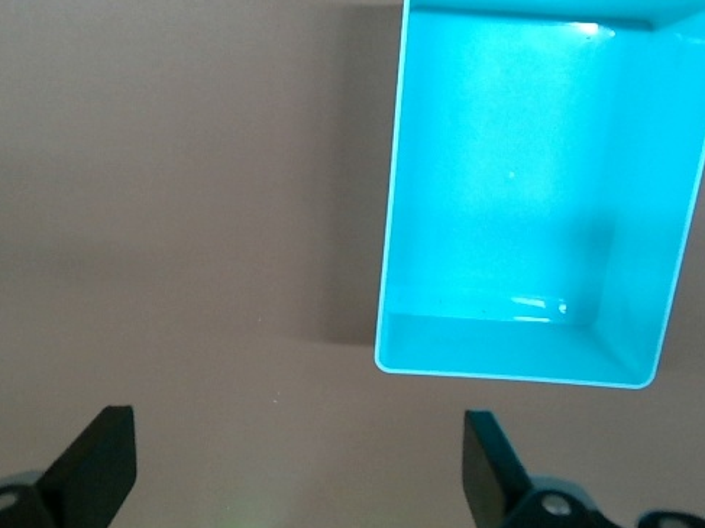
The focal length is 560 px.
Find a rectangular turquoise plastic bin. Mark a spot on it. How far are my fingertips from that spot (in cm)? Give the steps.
Where the fingertips would meet: at (303, 423), depth ≈ 16.4 cm
Rectangular turquoise plastic bin: at (558, 101), depth ≈ 51.4 cm
Ahead = object depth - fingertip depth = 51.4 - 16.4 = 35.0 cm
Right of the fingertips ≈ 21.1 cm
Down from the fingertips ≈ -16.8 cm
Total distance = sqrt(ahead^2 + right^2 + down^2) = sqrt(35.0^2 + 21.1^2 + (-16.8)^2) = 44.2 cm
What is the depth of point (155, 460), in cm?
63.1
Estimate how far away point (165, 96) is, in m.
0.526
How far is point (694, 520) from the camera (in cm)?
9.7
